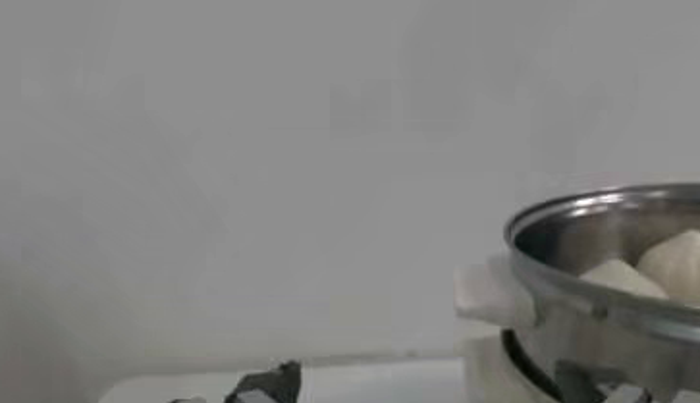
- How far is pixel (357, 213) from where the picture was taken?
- About 69.1 centimetres
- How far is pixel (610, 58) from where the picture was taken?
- About 64.2 centimetres
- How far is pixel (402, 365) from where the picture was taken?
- About 70.7 centimetres
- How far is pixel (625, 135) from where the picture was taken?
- About 65.8 centimetres
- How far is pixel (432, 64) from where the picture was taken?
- About 65.3 centimetres
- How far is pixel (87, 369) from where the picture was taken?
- About 74.8 centimetres
